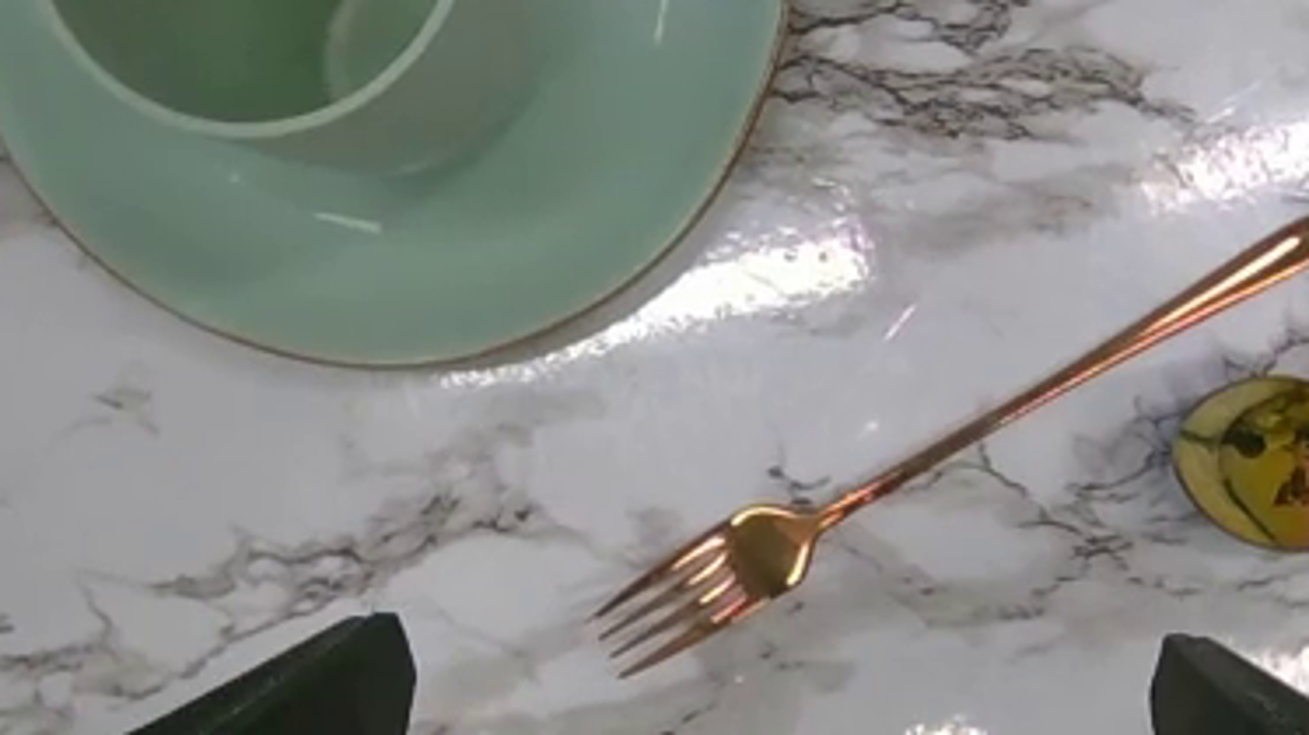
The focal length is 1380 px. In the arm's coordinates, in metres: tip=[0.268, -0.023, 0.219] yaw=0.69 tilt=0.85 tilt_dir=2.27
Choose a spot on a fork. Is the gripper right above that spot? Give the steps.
Fork: at (750, 561)
Where the gripper would land: (807, 542)
Gap right in the image ≈ -0.014 m
Gap up in the image ≈ -0.005 m
Image right, in the arm's axes = (cos(yaw), sin(yaw)) = (cos(0.69), sin(0.69)) = (0.771, 0.637)
Image up, in the arm's axes = (-sin(yaw), cos(yaw)) = (-0.637, 0.771)
Move = gap right × image right + gap up × image up = -0.014 × (0.771, 0.637) + (-0.005) × (-0.637, 0.771) = (-0.008, -0.013) m
Goal = tip + move = (0.268, -0.023) + (-0.008, -0.013) = (0.260, -0.036) m
Distance to move = √((-0.008)² + (-0.013)²) = 0.015 m
Lined up (within 0.02 m)? 0.015 < 0.02, so yes
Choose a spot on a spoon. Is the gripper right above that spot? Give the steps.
Spoon: at (1279, 456)
Where the gripper would land: (807, 542)
Gap right in the image ≈ 0.109 m
Gap up in the image ≈ 0.023 m
Image right, in the arm's axes = (cos(yaw), sin(yaw)) = (cos(0.69), sin(0.69)) = (0.771, 0.637)
Image up, in the arm's axes = (-sin(yaw), cos(yaw)) = (-0.637, 0.771)
Move = gap right × image right + gap up × image up = 0.109 × (0.771, 0.637) + 0.023 × (-0.637, 0.771) = (0.069, 0.087) m
Goal = tip + move = (0.268, -0.023) + (0.069, 0.087) = (0.337, 0.064) m
Distance to move = √(0.069² + 0.087²) = 0.111 m
Lined up (within 0.02 m)? 0.111 ≥ 0.02, so no
